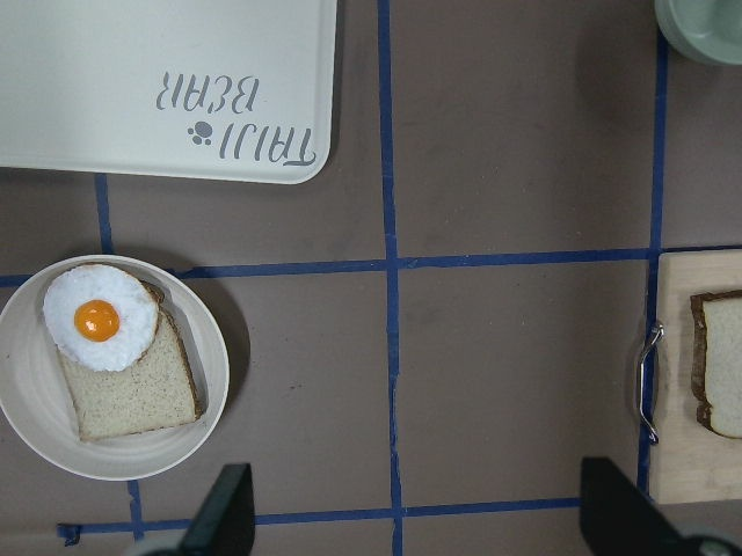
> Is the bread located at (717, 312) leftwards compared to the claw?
No
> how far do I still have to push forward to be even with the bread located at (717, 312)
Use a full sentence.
For the fingertips to be even with the bread located at (717, 312), the arm must advance 30.2 cm.
